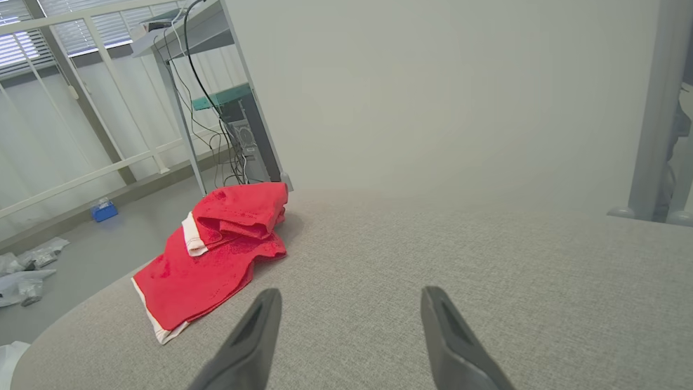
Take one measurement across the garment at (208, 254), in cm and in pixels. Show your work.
Actual size ≈ 19.0 cm
Edges: (144, 304), (288, 193)
Size in pixels = √((288 - 144)² + (304 - 193)²) = 182 px
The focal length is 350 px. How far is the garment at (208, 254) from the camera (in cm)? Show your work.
Depth = focal length · actual size / size in pixels = 350 · 19.0 / 182 = 36.5 cm
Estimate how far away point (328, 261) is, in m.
0.345
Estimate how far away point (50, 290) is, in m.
1.455
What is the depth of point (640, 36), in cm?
42.9
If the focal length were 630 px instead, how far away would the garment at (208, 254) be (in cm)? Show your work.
Depth = focal length · actual size / size in pixels = 630 · 19.0 / 182 = 65.8 cm
